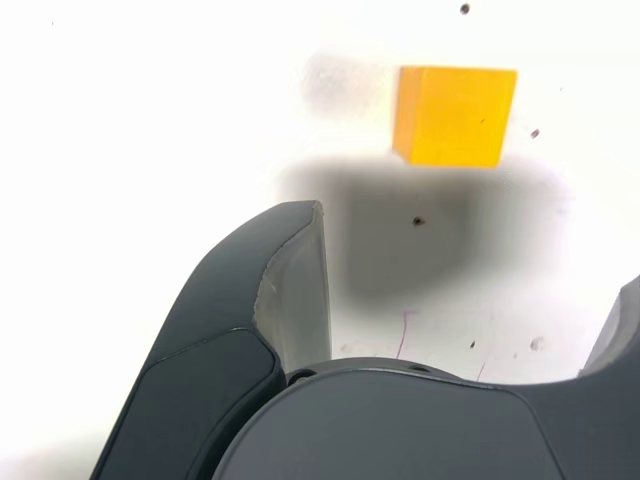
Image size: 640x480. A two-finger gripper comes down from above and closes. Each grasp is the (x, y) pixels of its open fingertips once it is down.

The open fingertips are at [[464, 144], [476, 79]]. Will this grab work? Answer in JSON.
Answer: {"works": false, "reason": "too_narrow"}

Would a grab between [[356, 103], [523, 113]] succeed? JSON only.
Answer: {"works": true}

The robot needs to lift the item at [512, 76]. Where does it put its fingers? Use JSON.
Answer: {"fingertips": [[430, 190], [445, 19]]}

